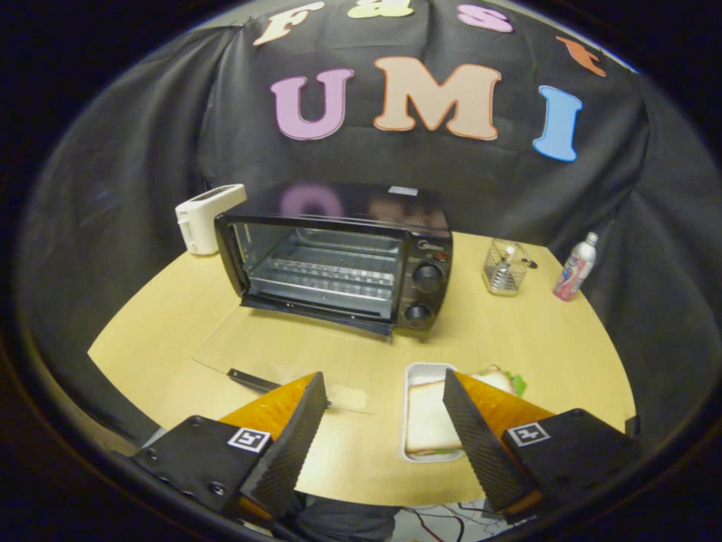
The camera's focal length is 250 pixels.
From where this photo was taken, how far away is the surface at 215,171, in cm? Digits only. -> 83.9
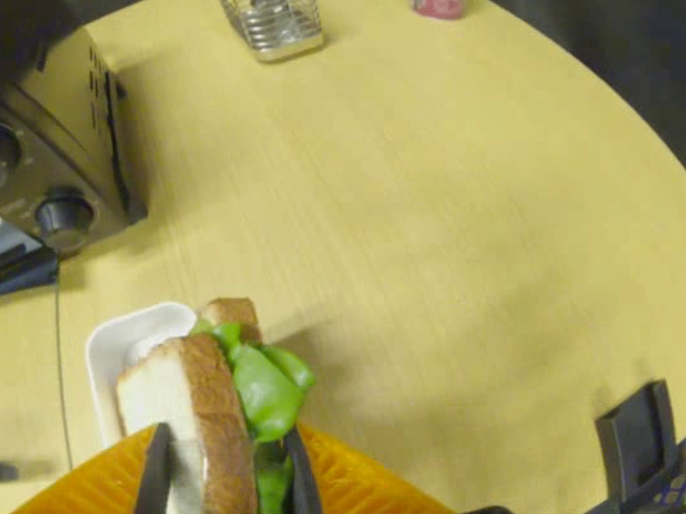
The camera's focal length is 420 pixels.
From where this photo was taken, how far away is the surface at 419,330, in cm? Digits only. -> 26.0
